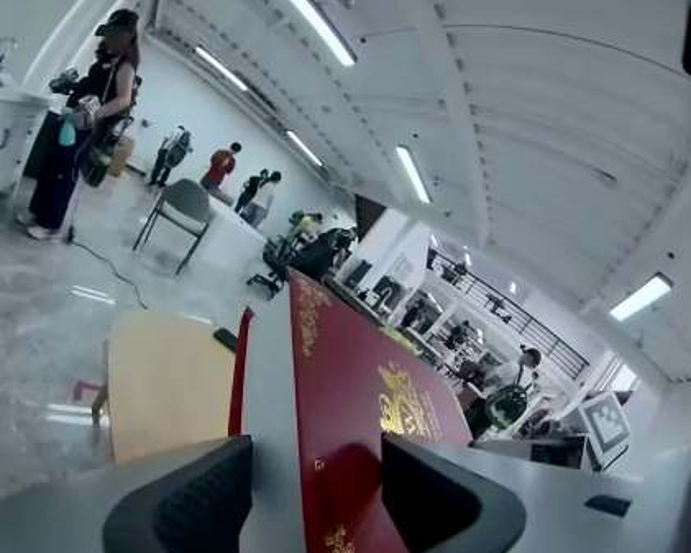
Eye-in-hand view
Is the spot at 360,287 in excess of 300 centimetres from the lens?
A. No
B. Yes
B. Yes
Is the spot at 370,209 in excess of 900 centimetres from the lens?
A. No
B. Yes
A. No
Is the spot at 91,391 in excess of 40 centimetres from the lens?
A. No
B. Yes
B. Yes
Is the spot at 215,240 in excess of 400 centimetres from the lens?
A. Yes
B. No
B. No
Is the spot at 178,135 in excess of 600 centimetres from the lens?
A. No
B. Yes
A. No
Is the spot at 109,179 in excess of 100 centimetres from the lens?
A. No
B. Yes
B. Yes
